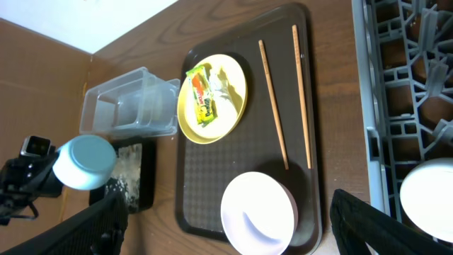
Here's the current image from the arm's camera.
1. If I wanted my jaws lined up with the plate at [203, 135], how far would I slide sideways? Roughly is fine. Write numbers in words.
left by five centimetres
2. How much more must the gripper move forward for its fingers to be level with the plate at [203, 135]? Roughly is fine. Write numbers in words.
thirty-five centimetres
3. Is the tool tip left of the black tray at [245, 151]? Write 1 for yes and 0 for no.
1
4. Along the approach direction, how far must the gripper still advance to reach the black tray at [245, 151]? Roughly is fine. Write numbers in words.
twenty-eight centimetres
